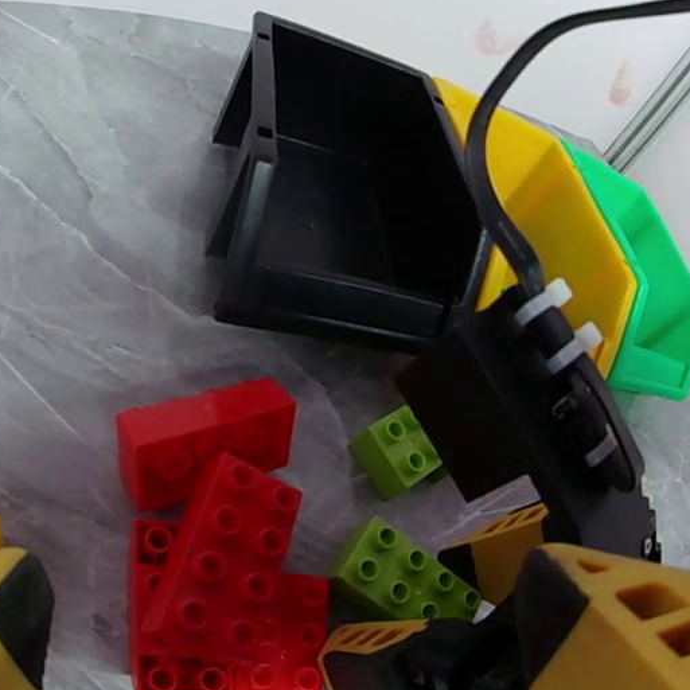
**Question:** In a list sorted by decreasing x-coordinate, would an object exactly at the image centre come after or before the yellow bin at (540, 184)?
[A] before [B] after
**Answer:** B

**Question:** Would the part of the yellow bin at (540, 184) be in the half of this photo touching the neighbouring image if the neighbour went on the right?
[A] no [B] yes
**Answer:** B

